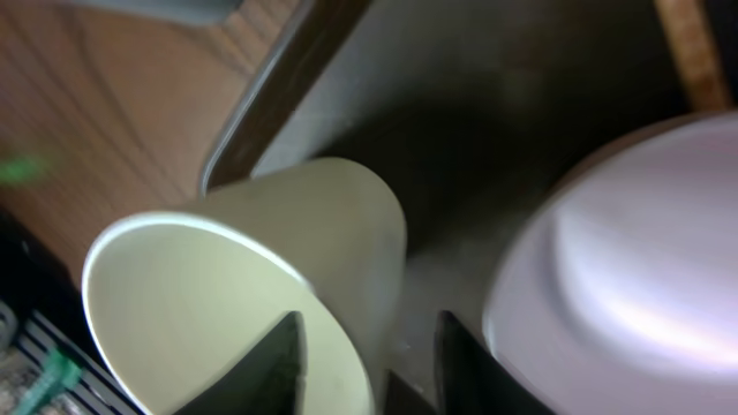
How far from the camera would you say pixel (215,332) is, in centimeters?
11.5cm
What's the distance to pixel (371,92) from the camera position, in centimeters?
13.6cm
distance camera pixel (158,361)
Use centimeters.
10.4cm
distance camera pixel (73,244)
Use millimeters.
217mm
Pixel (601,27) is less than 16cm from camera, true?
Yes
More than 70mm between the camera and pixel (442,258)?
Yes
